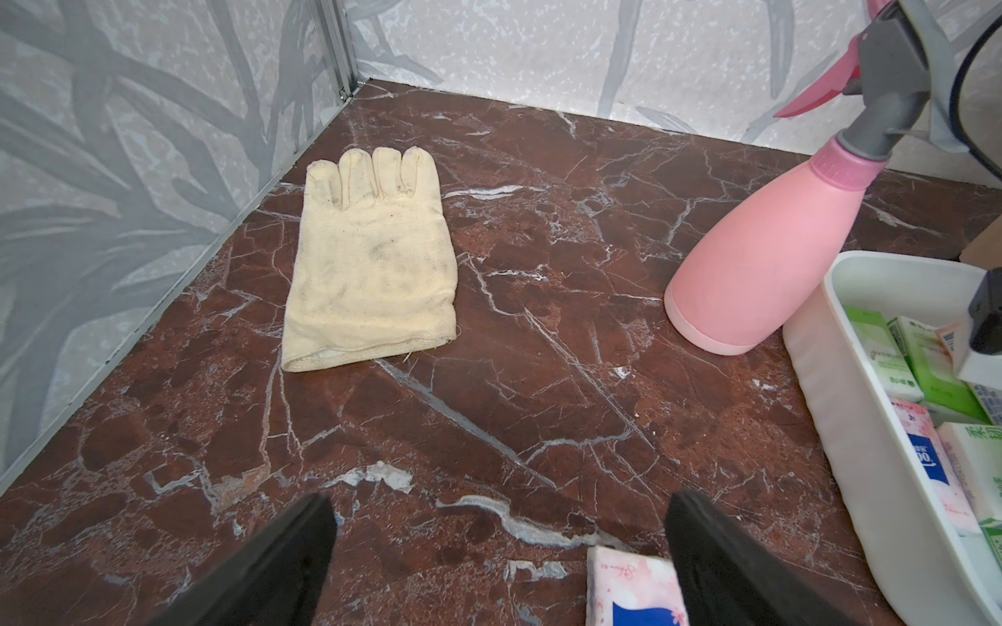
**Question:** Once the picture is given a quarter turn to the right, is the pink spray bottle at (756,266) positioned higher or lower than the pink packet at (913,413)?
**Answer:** higher

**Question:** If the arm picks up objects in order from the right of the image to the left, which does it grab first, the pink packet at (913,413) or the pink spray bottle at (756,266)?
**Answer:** the pink packet

